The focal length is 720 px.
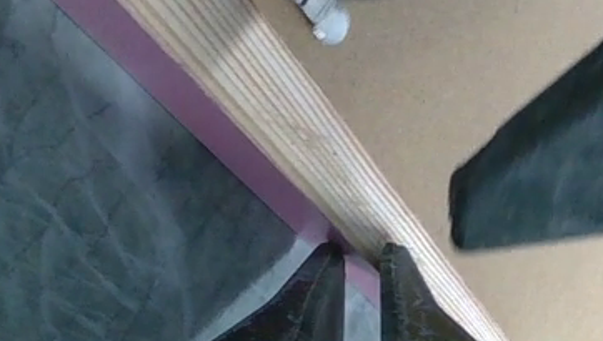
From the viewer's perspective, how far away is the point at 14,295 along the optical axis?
11.2 cm

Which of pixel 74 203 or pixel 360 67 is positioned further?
pixel 360 67

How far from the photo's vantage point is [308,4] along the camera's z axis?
12.7 centimetres

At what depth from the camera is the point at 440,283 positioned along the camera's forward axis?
169 millimetres

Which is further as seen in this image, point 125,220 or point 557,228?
point 125,220

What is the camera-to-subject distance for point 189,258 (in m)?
0.135

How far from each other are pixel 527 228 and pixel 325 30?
64mm

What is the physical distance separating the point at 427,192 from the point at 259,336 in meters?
0.088

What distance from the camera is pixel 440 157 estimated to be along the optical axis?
0.570ft

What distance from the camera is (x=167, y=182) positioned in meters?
0.127

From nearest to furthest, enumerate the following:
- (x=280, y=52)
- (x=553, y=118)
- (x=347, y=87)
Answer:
(x=553, y=118), (x=280, y=52), (x=347, y=87)

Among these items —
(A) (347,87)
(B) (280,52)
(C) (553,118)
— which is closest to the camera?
(C) (553,118)

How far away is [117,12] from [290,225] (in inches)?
2.59

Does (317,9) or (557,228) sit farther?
(317,9)

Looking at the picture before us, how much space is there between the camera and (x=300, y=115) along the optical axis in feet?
0.385

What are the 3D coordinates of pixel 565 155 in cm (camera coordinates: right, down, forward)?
(2.8, -0.2, 7.3)

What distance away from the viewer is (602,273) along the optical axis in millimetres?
290

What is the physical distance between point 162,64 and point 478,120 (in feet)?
0.331

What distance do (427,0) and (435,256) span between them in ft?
0.189

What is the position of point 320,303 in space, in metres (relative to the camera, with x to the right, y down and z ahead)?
(0.003, 0.020, 0.111)

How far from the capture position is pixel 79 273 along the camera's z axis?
119 mm

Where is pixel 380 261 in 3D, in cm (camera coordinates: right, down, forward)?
(1.5, 1.7, 13.3)

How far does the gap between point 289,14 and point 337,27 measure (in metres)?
0.011
